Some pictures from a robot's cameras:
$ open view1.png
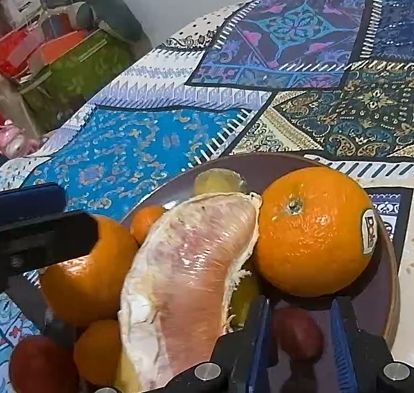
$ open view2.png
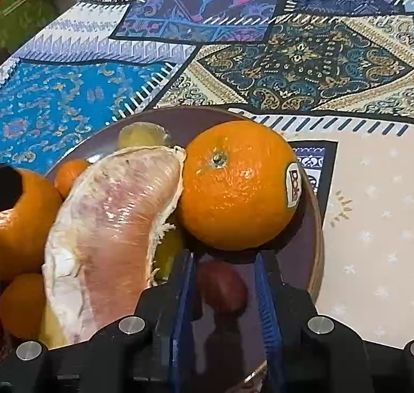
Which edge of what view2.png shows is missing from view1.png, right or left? right
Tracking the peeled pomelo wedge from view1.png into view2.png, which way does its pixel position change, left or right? left
